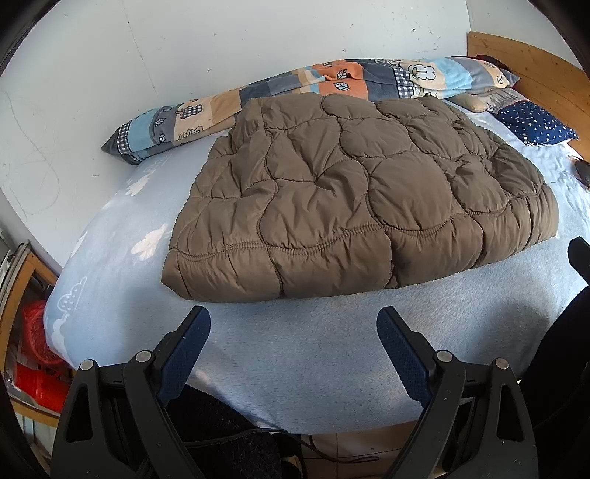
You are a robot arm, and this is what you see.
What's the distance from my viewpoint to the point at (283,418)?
159 mm
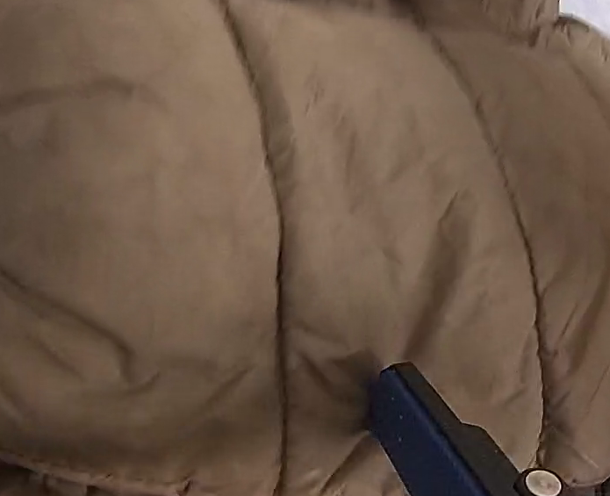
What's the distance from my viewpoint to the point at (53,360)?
86 mm
